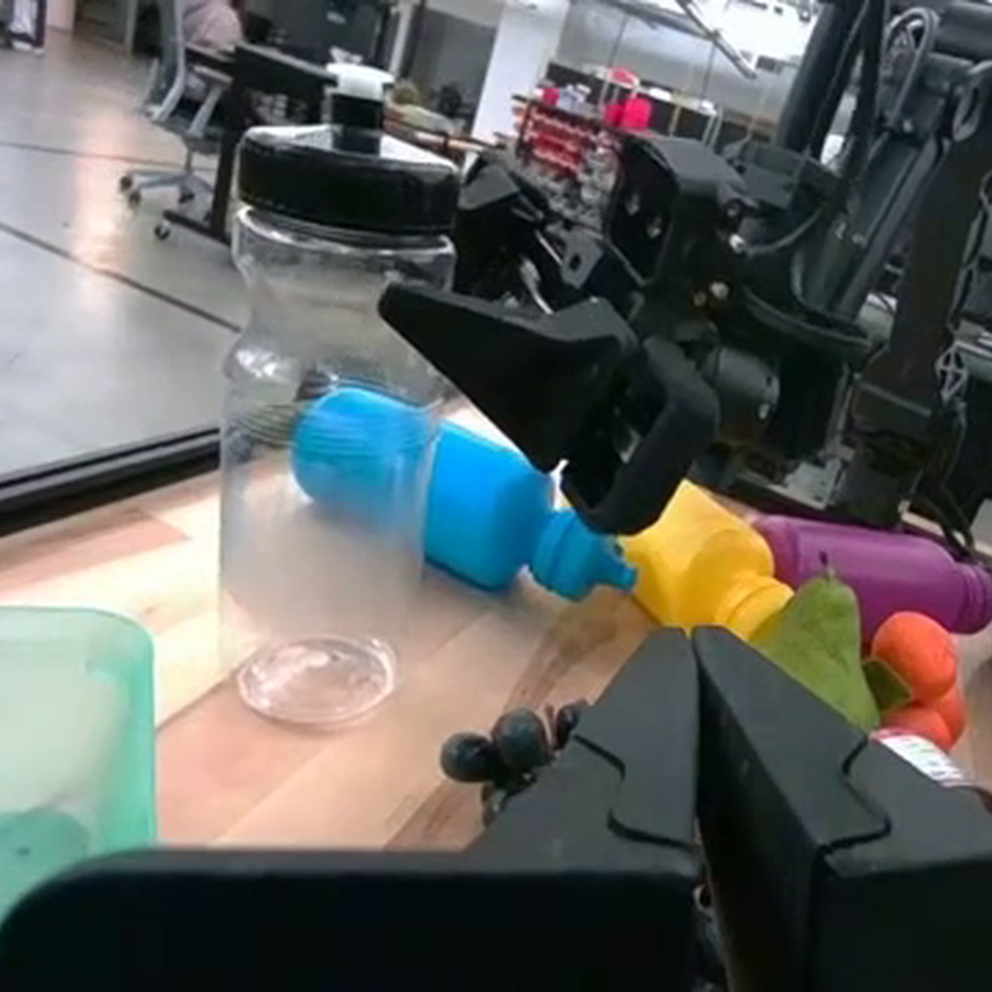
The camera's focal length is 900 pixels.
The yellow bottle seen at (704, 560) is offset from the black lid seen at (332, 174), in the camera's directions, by 13.3 cm to the right, 12.9 cm down and 20.1 cm forward.
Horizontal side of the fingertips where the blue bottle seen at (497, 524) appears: left
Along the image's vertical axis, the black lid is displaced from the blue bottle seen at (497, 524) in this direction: up.
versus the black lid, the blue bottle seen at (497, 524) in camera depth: farther
